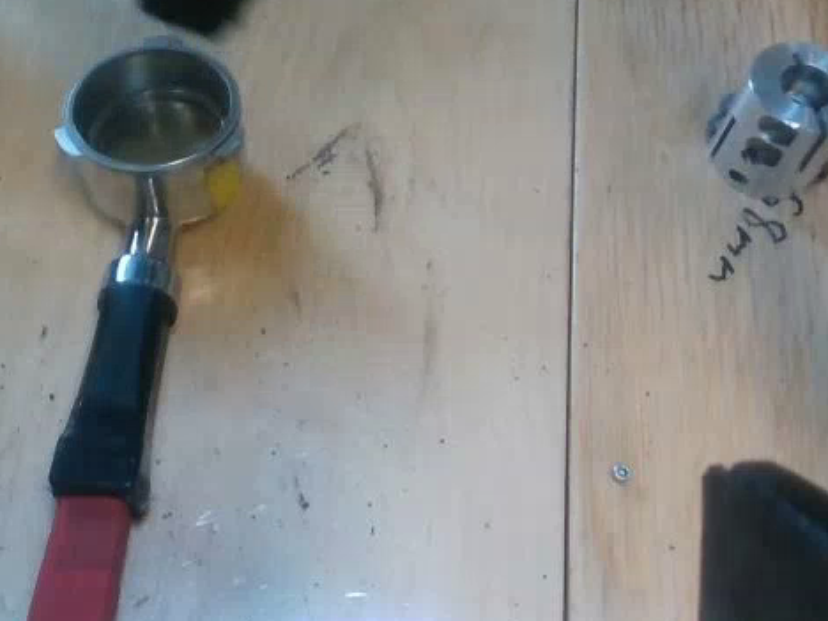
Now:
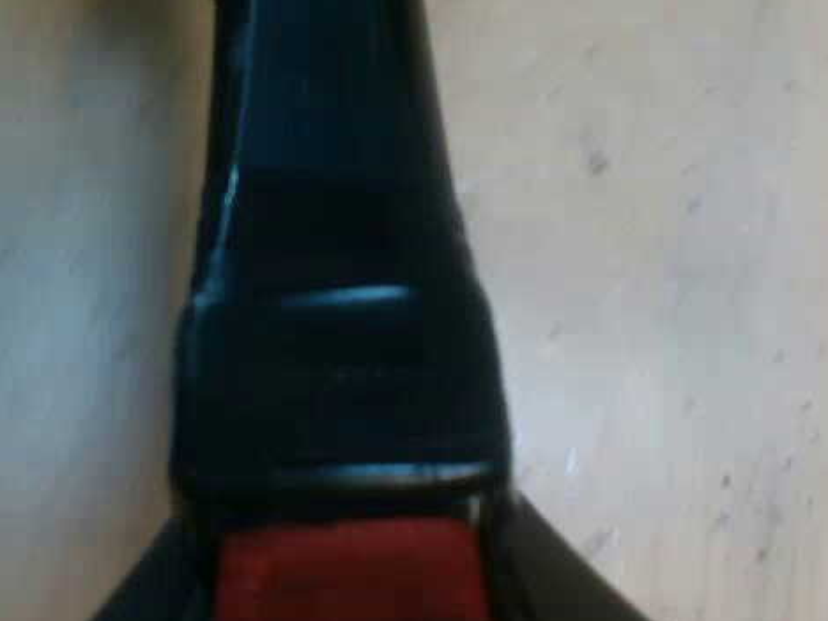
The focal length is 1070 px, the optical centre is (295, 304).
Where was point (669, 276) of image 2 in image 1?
[346, 588]
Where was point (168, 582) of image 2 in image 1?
on the gripper
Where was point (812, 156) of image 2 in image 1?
[449, 491]
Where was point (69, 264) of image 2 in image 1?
out of view
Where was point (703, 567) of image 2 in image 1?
out of view
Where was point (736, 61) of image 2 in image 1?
[392, 426]
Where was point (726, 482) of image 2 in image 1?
out of view
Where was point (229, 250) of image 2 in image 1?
moved
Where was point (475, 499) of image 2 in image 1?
on the gripper
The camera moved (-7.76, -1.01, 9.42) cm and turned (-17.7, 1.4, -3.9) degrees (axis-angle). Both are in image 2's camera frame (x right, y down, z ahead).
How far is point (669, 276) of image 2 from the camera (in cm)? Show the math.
Same point in image 1: (346, 588)
Lens distortion: small
With the camera's turn undone = (346, 588) rotated by (17.7, -1.4, 3.9) degrees = (311, 253)
Shift in x = 311 − 669 = -358 px
Pixels from centre = 311 − 295 = 16 px
Depth = (focal length × move right − pixels from centre × move ahead) / shift = (1070 × (-7.76) − 16 × 9.42) / (-358) = (-8303.2 − 150.72) / (-358) = -8453.92 / (-358) = 23.6 cm
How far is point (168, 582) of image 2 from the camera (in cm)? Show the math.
Same point in image 1: it moves with the camera, so can't triangulate
Depth ≈ 9.1 cm
